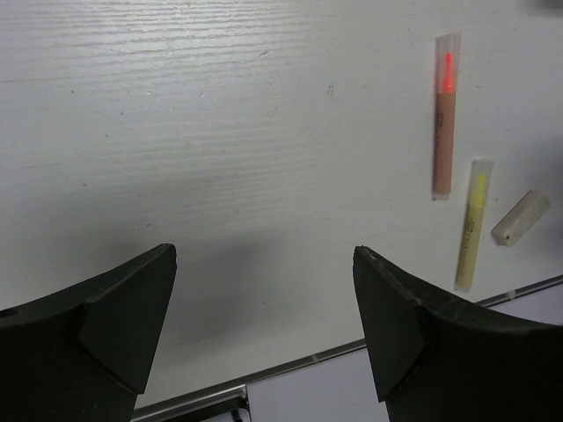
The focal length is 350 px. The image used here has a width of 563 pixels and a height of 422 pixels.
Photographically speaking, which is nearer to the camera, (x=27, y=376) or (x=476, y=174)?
(x=27, y=376)

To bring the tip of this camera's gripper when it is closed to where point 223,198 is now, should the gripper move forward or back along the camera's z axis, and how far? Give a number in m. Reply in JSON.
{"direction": "forward", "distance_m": 0.071}

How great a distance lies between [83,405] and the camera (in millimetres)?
82

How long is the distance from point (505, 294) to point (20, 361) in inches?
15.53

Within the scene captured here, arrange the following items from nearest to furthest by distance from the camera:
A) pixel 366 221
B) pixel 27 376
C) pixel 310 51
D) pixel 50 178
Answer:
pixel 27 376
pixel 50 178
pixel 310 51
pixel 366 221

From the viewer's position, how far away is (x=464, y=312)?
7.7 cm

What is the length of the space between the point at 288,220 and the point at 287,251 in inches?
0.91

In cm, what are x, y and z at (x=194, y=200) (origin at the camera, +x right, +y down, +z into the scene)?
(-5.0, -0.8, 21.6)

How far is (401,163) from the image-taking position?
0.26 metres

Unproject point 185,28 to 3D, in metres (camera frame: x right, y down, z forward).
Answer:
(-0.049, -0.101, 0.187)

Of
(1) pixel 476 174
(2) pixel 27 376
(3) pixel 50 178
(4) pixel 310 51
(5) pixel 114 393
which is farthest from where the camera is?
(1) pixel 476 174

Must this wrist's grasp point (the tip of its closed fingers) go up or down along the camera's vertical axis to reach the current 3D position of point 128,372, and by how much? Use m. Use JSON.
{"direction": "down", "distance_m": 0.031}

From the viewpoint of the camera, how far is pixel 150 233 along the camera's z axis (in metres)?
0.21

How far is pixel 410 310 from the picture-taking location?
3.34 inches

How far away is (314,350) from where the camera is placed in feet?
0.92

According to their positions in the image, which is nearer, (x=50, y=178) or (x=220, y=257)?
(x=50, y=178)

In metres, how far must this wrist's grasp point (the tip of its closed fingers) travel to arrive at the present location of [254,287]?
0.10

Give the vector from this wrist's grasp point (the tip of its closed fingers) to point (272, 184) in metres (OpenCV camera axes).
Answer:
(0.004, -0.037, 0.079)

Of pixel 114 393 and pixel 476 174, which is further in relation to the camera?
pixel 476 174

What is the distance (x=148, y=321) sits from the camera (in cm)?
11.9

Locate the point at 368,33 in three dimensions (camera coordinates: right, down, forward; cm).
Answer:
(6.0, -11.6, 22.0)

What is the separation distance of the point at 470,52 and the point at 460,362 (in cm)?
26.0

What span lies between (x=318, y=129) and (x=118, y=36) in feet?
0.41

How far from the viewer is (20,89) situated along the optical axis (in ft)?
0.56

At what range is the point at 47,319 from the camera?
0.07m

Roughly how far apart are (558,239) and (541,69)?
17.2cm
